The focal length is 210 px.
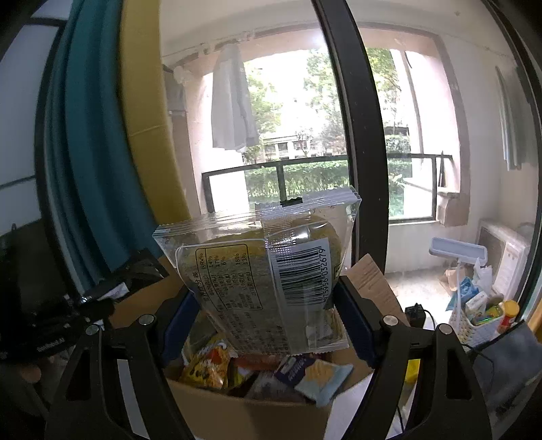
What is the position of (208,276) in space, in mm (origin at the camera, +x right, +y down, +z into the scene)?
(-28, 25, 93)

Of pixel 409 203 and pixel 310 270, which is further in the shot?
pixel 409 203

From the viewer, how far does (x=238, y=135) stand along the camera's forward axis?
3.685 ft

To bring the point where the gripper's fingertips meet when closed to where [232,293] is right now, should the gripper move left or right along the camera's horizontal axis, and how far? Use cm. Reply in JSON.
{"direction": "left", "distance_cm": 1.9}

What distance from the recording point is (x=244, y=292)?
3.76 inches

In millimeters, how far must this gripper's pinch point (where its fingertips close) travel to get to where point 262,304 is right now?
31

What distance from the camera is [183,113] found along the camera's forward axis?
4.514ft

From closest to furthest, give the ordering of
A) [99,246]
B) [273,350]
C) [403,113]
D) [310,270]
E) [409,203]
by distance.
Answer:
[310,270] → [273,350] → [99,246] → [403,113] → [409,203]

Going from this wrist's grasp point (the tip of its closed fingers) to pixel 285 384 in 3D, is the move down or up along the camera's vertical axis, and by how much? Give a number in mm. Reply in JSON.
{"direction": "down", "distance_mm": 175}

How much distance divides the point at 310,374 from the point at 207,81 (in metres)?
1.828

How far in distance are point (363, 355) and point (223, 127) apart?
1.346 m

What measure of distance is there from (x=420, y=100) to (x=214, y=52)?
5.878ft

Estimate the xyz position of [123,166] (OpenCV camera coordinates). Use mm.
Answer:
(-257, -98, 297)

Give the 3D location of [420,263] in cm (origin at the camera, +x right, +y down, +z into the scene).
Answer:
(154.7, 42.0, 169.0)

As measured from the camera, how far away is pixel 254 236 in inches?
3.48

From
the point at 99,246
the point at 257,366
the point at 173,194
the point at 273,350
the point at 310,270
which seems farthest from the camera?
the point at 99,246

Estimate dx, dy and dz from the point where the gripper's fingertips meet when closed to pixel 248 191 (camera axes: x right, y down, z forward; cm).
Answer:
(-19.0, -32.7, 181.5)

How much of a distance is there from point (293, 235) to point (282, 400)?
28.3 cm

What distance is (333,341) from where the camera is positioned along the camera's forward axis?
0.383 feet

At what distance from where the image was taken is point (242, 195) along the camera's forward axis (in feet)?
6.492

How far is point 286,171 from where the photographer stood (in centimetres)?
177.8

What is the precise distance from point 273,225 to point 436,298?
195.8 centimetres

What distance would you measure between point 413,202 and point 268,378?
2048mm

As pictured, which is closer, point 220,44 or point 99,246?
point 99,246

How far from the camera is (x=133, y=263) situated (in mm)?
199

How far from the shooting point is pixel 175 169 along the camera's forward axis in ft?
1.139
